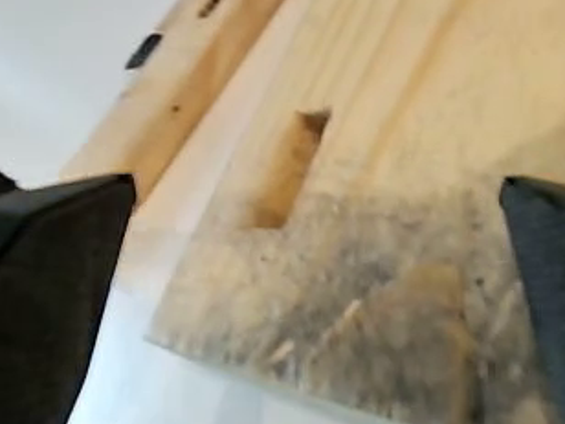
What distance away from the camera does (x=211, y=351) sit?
0.464 feet

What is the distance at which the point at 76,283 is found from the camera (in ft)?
0.270

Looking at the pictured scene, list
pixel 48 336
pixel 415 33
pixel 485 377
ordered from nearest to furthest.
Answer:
pixel 48 336 → pixel 485 377 → pixel 415 33

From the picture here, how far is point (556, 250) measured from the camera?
7.6 centimetres

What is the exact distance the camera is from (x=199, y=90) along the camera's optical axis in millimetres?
242

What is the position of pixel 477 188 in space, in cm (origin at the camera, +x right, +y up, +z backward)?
(4.0, 0.5, -11.4)

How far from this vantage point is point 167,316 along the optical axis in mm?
160

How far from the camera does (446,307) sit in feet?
0.347

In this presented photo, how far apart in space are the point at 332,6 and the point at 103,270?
13.2cm

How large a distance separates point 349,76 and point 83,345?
109mm

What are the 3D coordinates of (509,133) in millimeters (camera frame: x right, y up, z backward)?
(48, 17, -116)

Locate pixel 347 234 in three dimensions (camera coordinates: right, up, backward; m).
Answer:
(0.015, -0.005, -0.130)

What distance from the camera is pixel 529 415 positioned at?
0.089 m

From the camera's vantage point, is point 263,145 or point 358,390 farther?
point 263,145

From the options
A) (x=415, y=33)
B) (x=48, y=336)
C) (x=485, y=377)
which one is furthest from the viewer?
(x=415, y=33)

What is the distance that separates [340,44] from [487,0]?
0.048 meters

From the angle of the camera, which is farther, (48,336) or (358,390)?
(358,390)

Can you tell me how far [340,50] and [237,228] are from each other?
65mm

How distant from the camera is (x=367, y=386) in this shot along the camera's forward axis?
0.357 ft

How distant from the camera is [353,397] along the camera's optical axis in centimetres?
11.0
